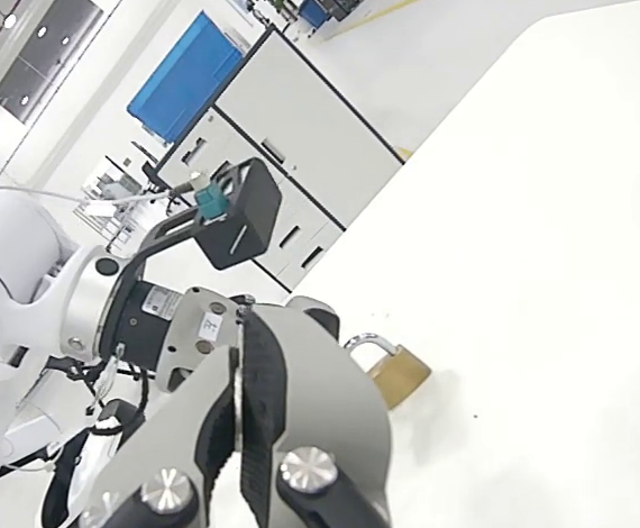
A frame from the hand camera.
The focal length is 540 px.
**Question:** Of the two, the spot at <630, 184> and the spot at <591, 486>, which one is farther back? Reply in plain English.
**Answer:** That's the spot at <630, 184>.

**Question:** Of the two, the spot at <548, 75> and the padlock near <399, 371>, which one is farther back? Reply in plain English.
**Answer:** That's the spot at <548, 75>.

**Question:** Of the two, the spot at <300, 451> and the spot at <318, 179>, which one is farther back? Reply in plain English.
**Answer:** That's the spot at <318, 179>.

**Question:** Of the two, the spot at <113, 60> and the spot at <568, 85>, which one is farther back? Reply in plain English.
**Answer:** That's the spot at <113, 60>.

